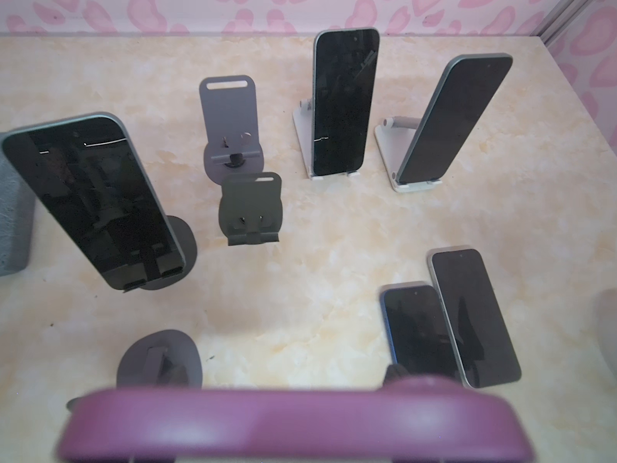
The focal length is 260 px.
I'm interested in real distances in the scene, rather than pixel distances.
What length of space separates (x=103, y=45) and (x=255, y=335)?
479 millimetres

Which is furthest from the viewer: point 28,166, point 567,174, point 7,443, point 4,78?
point 567,174

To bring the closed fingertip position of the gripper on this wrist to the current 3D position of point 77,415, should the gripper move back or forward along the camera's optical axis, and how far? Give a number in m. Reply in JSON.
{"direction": "back", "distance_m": 0.045}

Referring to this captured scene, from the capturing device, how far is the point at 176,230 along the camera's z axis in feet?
0.998

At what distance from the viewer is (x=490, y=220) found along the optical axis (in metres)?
0.395

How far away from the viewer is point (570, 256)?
1.302 ft

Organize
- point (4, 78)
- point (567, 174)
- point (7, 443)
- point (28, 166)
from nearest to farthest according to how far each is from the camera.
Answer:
point (28, 166) < point (7, 443) < point (4, 78) < point (567, 174)

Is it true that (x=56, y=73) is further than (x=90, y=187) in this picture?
Yes

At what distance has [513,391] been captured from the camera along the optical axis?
12.50 inches

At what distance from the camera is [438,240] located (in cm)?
36.8

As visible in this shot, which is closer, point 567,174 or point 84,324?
point 84,324

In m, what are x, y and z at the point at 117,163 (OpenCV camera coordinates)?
(-0.136, -0.045, 0.172)

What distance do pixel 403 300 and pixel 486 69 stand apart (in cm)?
23.9

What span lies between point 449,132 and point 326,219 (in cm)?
17.3

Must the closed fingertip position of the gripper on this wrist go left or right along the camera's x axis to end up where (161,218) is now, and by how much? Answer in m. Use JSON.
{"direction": "left", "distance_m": 0.117}

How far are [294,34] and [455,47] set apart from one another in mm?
309

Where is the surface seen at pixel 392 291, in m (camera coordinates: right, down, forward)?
(0.099, 0.067, 0.321)

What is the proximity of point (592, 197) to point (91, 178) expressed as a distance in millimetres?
652

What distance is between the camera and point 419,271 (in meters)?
0.348

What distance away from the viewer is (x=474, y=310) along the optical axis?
333 millimetres

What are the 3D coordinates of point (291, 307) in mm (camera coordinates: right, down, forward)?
(-21, 83, 302)

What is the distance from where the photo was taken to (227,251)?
1.013 feet

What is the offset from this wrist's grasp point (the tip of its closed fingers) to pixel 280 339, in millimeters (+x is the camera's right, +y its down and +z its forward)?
(-24, 62, 192)

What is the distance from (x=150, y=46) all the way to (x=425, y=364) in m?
0.577

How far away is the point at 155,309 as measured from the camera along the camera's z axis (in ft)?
0.894

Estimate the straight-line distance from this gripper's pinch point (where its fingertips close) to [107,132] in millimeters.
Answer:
180

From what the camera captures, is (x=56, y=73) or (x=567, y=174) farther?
(x=567, y=174)
